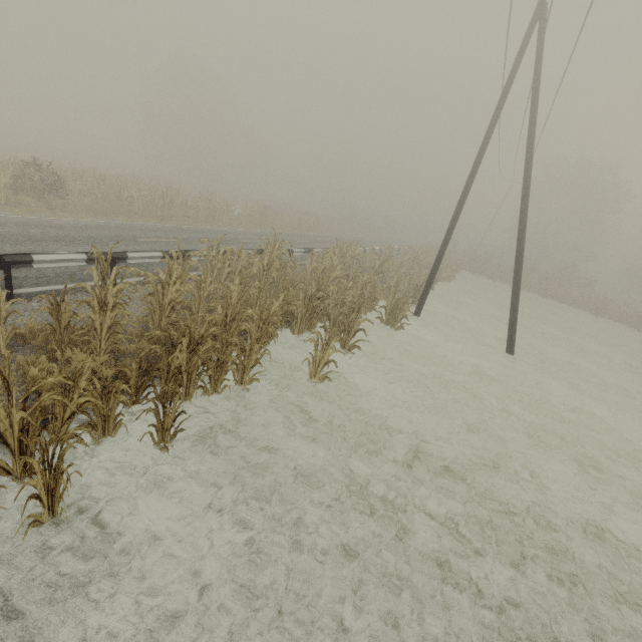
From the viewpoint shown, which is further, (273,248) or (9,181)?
(9,181)

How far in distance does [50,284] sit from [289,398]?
19.8 ft

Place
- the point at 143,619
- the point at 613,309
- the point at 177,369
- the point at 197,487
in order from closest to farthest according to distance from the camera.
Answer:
1. the point at 143,619
2. the point at 197,487
3. the point at 177,369
4. the point at 613,309

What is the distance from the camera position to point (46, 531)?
3.37 meters

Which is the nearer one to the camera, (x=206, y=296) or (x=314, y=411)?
(x=314, y=411)

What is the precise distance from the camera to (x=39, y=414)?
3451 mm

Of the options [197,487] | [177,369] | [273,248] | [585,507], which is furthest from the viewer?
[273,248]

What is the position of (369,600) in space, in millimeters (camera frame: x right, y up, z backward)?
(550, -3160, -3631)

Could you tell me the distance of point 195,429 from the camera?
5246mm

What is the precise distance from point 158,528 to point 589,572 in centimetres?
605

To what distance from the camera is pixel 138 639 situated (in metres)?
2.86

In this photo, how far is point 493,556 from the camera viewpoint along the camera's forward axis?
4551 millimetres

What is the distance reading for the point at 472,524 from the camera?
196 inches

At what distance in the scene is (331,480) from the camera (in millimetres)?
5027

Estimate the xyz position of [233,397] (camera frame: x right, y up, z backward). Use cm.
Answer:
(-171, -149, -624)

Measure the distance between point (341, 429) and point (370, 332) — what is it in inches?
229

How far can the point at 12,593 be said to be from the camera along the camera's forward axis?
9.55ft

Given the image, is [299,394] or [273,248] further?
[273,248]

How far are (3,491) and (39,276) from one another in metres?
5.67
